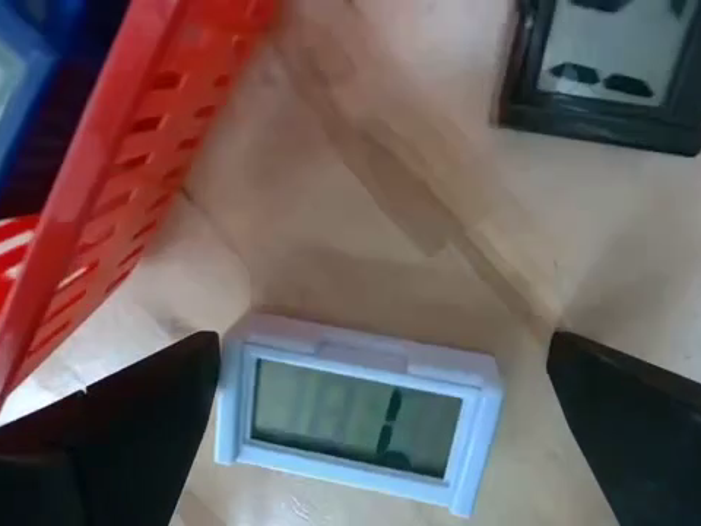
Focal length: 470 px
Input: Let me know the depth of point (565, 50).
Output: 8.1 cm
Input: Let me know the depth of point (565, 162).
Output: 9.6 cm
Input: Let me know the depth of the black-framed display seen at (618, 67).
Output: 8.0 cm
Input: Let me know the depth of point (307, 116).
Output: 10.1 cm
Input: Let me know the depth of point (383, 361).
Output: 10.3 cm
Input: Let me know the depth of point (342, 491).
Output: 12.7 cm
